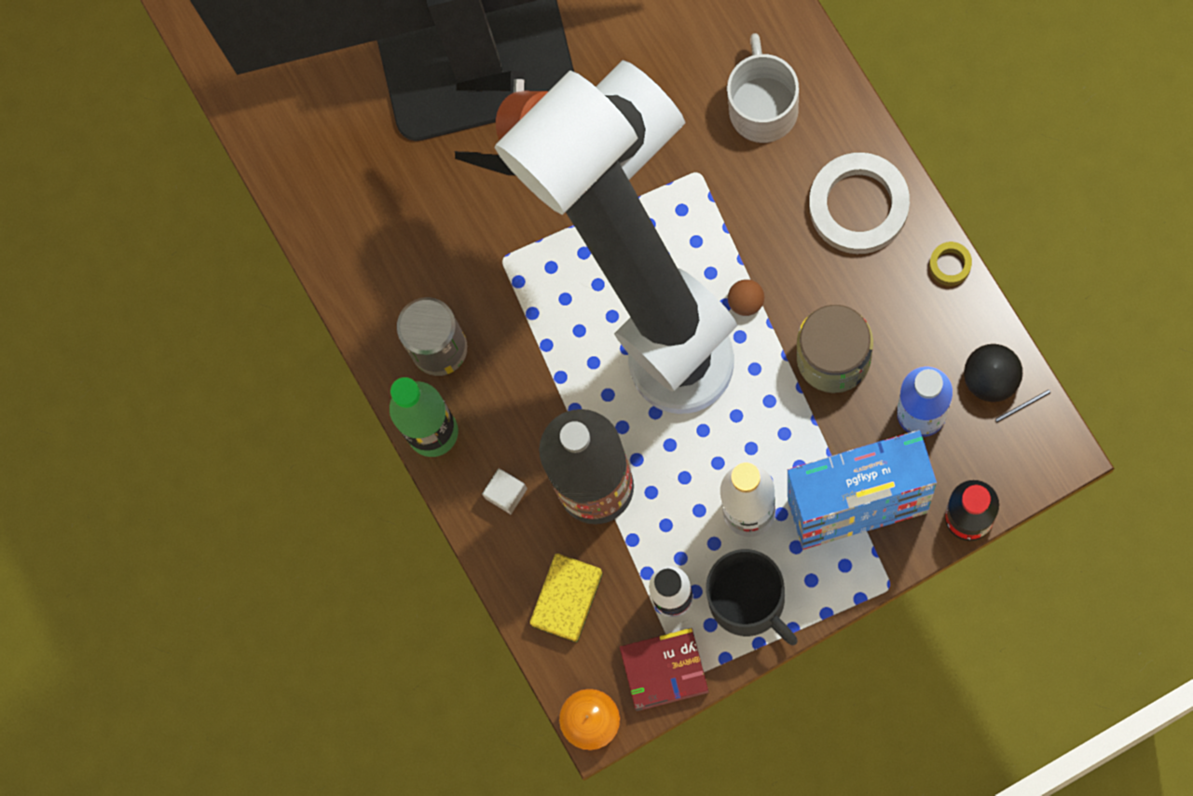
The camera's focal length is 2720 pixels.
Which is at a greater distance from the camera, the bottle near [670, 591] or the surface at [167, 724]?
The surface at [167, 724], it's more distant.

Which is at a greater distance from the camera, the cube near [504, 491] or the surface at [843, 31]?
The surface at [843, 31], it's more distant.

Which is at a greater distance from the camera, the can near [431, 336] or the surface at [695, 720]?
The surface at [695, 720], it's more distant.

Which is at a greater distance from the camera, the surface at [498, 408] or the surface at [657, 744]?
The surface at [657, 744], it's more distant.

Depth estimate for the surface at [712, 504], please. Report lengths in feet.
Its depth is about 10.2 ft.

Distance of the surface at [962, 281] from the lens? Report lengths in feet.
It's roughly 10.3 ft from the lens.

